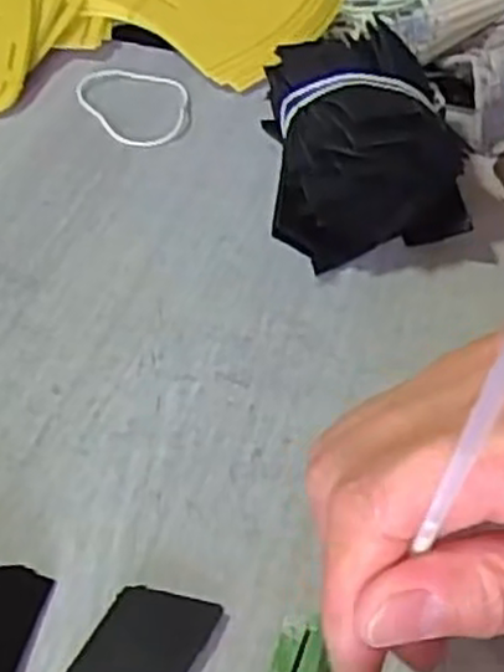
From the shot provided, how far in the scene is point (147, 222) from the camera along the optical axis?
351mm

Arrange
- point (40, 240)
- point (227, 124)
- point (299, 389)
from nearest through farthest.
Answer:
point (299, 389) → point (40, 240) → point (227, 124)

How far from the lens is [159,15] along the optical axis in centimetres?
42.7

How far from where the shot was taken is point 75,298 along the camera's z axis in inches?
12.65

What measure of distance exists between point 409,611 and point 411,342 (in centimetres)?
15.0

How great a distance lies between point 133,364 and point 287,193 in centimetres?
8.0

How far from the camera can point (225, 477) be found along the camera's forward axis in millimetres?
271

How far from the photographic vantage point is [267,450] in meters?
0.279

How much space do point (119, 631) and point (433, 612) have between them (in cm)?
9.2

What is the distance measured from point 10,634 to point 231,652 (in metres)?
0.057

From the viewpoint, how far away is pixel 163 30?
1.398 feet

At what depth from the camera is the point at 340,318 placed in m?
0.319

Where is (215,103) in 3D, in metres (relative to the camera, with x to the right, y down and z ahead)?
(-0.015, -0.099, 0.406)

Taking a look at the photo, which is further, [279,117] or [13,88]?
[13,88]

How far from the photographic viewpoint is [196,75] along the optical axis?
41.3 cm

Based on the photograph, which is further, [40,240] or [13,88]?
[13,88]

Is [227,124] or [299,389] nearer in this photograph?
[299,389]

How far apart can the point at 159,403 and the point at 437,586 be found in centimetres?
13.5

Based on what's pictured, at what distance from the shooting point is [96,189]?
364 millimetres

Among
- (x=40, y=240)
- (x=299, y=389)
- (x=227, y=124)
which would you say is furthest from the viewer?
(x=227, y=124)

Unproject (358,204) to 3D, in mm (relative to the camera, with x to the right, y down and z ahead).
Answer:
(38, -46, 323)

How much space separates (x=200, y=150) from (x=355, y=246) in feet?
0.277

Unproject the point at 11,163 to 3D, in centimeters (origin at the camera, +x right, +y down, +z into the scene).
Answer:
(-9.6, -6.8, 37.6)
